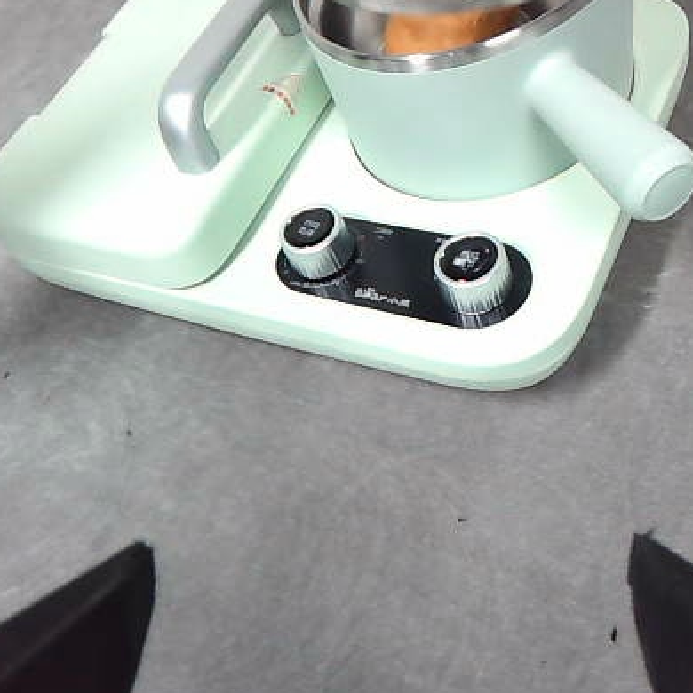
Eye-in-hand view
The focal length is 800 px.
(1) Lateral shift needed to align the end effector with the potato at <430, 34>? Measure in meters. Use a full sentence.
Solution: The left/right gap between the gripper fingers and the potato at <430, 34> measures 0.016 m to the right.
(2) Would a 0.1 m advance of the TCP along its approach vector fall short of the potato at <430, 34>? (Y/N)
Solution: Y
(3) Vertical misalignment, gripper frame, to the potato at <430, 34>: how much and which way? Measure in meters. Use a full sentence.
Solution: In the eye-in-hand camera, the up/down gap between the gripper's aim and the potato at <430, 34> is 0.083 m up.
